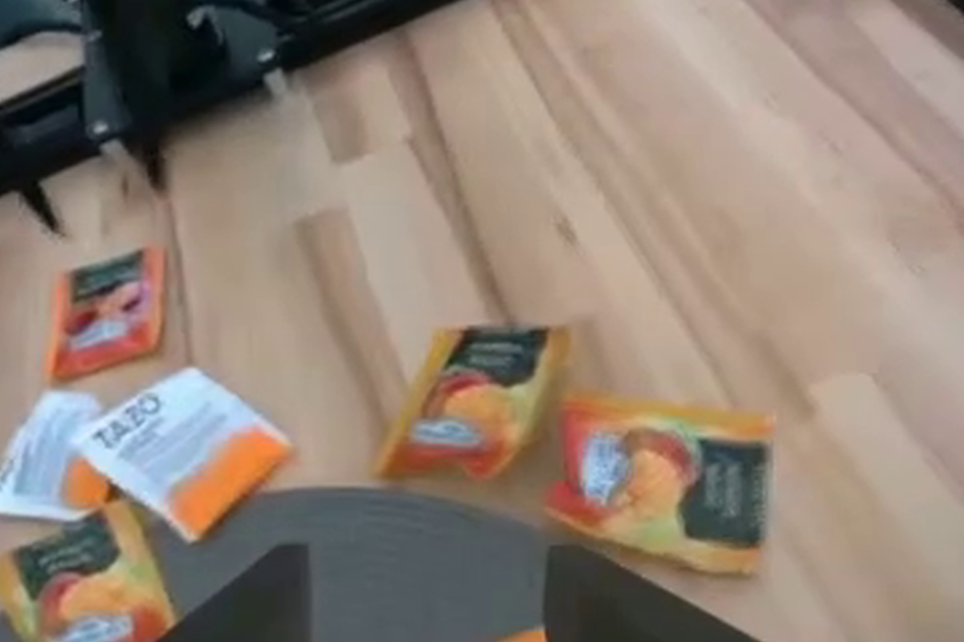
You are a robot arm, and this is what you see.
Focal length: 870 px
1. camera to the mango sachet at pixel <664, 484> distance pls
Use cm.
In camera coordinates, the mango sachet at pixel <664, 484> has a depth of 30.8cm.
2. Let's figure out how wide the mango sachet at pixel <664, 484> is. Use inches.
In reality, the mango sachet at pixel <664, 484> is 2.7in wide.
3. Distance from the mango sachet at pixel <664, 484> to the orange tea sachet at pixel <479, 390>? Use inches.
As the crow flies, the orange tea sachet at pixel <479, 390> to the mango sachet at pixel <664, 484> is 3.2in.
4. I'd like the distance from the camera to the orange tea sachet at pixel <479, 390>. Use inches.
The orange tea sachet at pixel <479, 390> sits 13.7in from the camera.
